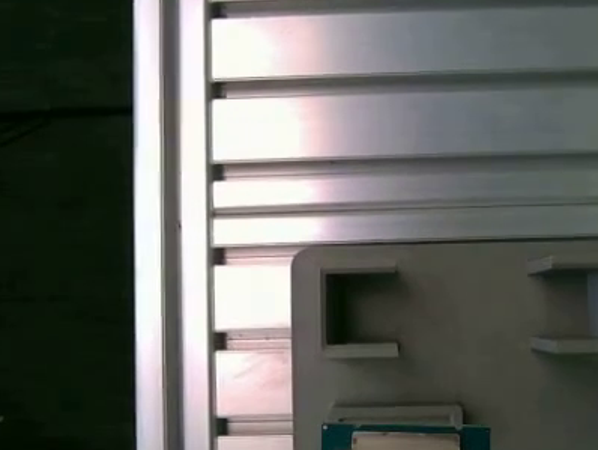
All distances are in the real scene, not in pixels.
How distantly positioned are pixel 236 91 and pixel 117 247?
943mm

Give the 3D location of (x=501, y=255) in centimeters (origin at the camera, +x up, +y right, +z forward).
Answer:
(-1.4, 9.2, 26.5)

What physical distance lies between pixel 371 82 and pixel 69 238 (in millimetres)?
1030

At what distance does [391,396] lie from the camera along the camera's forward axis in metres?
0.262

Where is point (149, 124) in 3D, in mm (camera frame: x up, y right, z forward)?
(48, -71, 300)

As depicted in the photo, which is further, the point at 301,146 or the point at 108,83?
the point at 108,83

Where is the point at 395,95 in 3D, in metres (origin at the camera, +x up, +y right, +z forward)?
(0.061, 0.047, 0.287)

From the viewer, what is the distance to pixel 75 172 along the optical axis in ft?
3.998

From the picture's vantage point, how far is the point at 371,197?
283mm

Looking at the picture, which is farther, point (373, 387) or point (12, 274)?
point (12, 274)

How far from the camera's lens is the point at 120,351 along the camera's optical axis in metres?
1.152

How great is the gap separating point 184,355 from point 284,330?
1.93 inches

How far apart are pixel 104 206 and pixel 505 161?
3.397 ft

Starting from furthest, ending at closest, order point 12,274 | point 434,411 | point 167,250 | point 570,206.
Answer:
point 12,274 > point 167,250 > point 570,206 > point 434,411

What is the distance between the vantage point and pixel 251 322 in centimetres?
28.2

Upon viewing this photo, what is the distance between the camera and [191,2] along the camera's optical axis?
306 mm

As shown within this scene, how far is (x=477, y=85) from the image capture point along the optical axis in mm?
285

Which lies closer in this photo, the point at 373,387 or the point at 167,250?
the point at 373,387

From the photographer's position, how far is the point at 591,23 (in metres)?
0.279

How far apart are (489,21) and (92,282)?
1039 mm

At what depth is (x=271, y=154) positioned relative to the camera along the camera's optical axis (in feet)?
0.957

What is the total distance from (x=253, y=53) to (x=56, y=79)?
107.5cm

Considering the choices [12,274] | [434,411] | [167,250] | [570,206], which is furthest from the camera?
[12,274]
